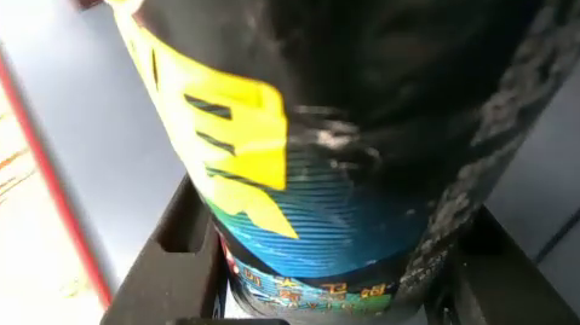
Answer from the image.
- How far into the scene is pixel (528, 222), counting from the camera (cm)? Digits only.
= 24.4
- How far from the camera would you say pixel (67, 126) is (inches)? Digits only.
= 12.6
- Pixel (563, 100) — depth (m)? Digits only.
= 0.256
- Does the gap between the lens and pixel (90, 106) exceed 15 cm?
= Yes.
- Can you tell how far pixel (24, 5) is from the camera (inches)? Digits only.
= 16.1
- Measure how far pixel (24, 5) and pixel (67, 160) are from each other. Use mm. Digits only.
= 220
